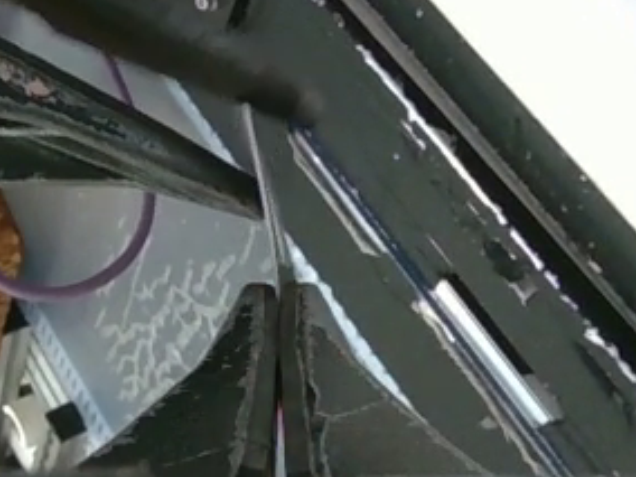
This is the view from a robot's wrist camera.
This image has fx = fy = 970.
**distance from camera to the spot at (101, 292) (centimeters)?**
69.0 cm

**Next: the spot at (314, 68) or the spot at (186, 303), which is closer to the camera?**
The spot at (314, 68)

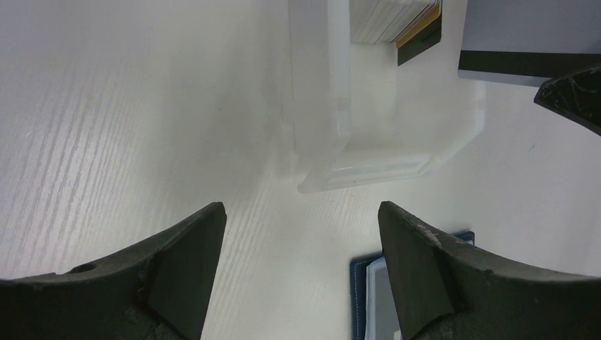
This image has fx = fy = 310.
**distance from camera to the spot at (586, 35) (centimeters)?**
14.9 cm

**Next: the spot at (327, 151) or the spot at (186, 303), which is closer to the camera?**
The spot at (186, 303)

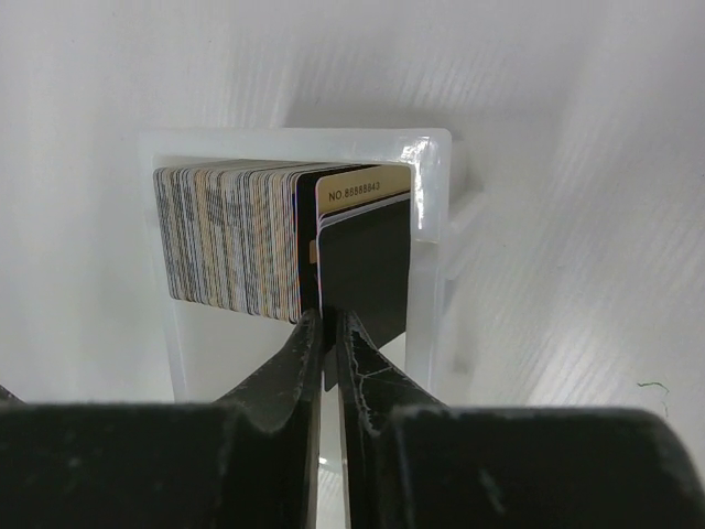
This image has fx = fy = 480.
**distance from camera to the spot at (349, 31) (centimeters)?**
20.8 cm

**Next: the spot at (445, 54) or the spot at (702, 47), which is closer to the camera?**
The spot at (702, 47)

